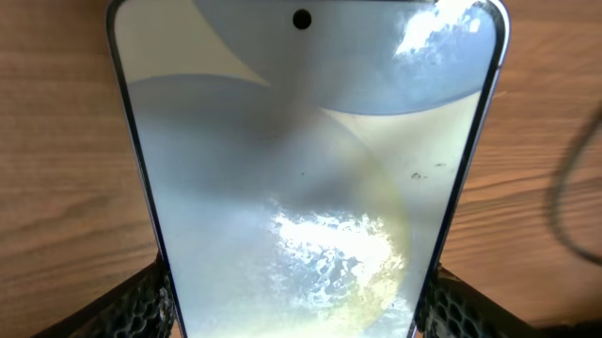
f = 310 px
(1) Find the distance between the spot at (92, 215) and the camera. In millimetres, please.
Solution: 148
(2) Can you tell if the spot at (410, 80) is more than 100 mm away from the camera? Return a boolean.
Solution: False
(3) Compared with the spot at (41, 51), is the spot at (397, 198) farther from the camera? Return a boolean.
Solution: False
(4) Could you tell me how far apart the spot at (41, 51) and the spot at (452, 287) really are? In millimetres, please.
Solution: 151
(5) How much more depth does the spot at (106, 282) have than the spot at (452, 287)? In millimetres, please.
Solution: 99
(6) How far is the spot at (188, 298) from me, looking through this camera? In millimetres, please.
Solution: 91
